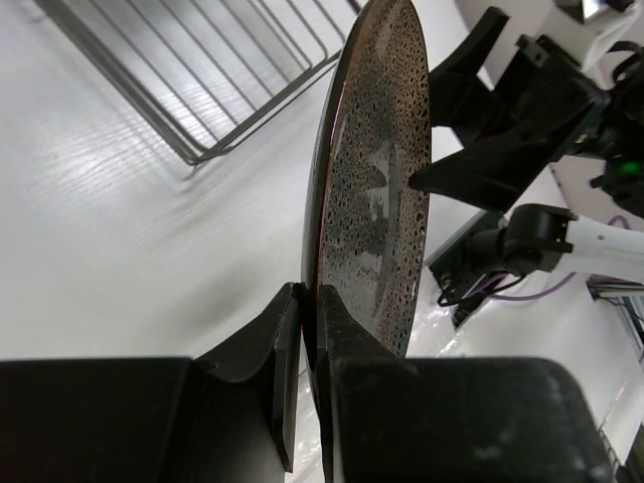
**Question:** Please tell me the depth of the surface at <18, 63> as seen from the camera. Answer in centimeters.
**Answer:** 34.6 centimeters

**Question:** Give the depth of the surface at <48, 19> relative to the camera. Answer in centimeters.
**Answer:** 36.2 centimeters

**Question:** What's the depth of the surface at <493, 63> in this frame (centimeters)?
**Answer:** 72.9 centimeters

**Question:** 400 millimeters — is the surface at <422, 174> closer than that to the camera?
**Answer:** Yes

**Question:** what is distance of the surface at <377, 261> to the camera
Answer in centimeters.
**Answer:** 22.8 centimeters

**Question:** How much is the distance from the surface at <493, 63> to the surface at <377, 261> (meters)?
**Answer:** 0.675 meters

